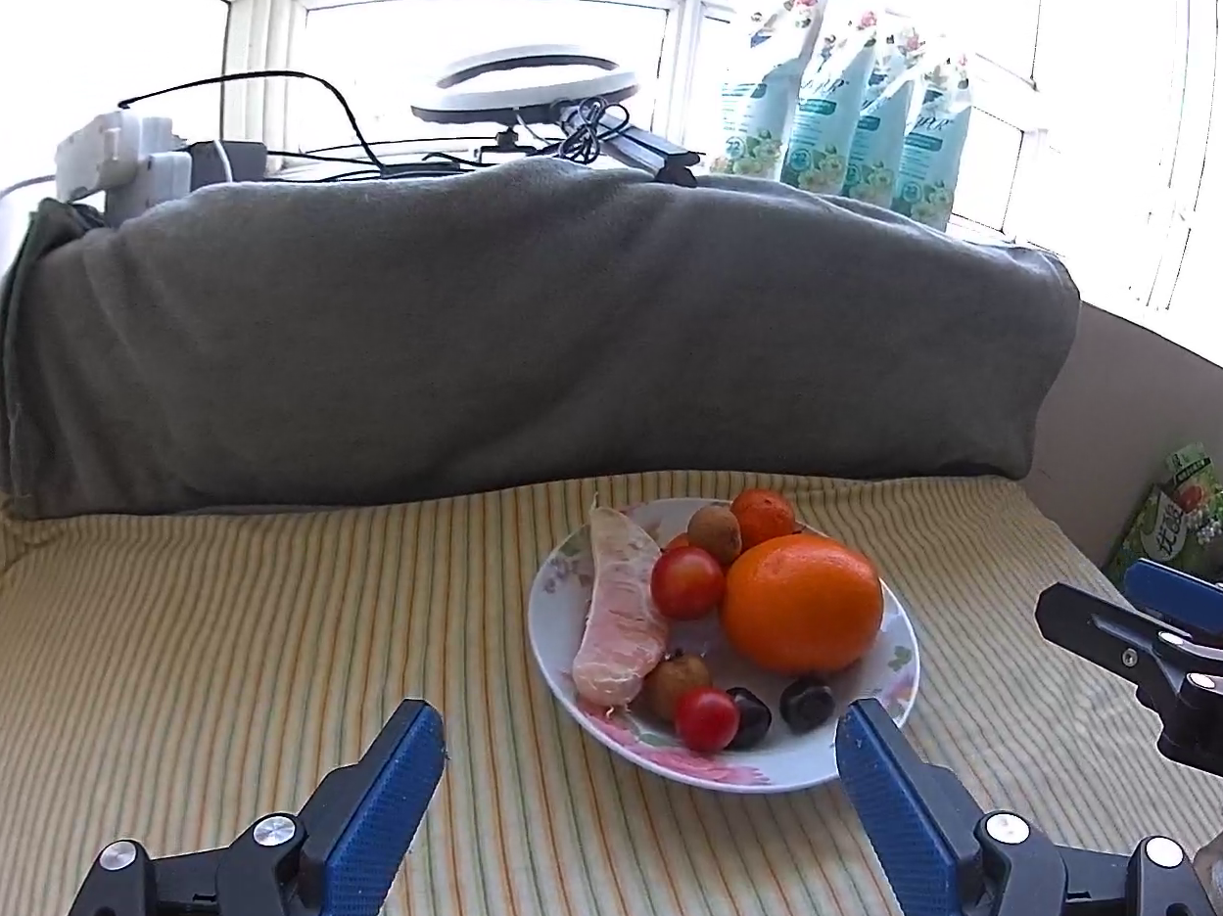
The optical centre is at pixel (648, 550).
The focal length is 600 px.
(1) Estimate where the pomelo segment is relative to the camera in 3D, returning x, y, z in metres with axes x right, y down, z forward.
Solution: -0.005, 0.037, 0.245
